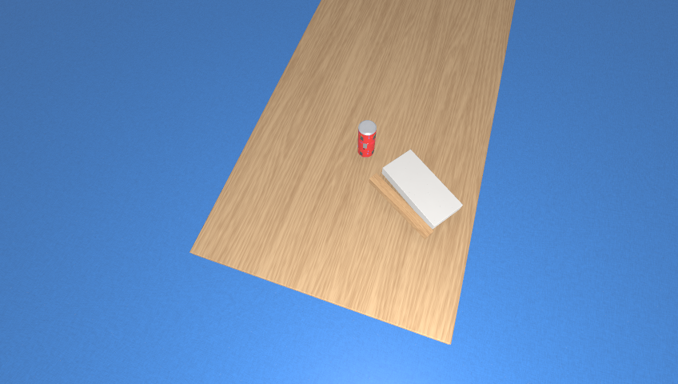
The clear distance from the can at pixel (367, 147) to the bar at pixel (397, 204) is 2.8in.
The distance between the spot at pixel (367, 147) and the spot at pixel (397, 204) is 7.7in.
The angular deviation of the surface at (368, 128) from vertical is 89 deg.
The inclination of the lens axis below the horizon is 66 deg.
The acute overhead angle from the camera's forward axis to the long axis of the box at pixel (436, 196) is 31 deg.
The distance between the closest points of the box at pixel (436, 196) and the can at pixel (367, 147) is 2.7in.
